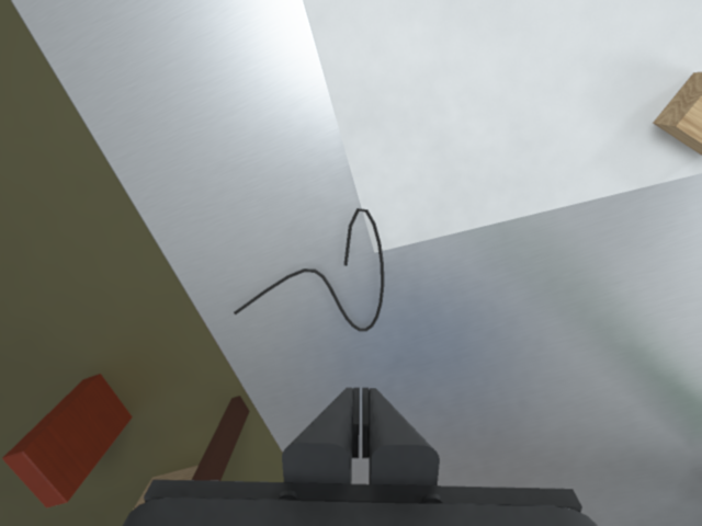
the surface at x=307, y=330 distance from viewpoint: 39.7 cm
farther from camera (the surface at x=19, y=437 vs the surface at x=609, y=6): the surface at x=19, y=437
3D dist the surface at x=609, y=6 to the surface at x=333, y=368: 35.2 cm
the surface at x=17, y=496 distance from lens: 193.1 cm
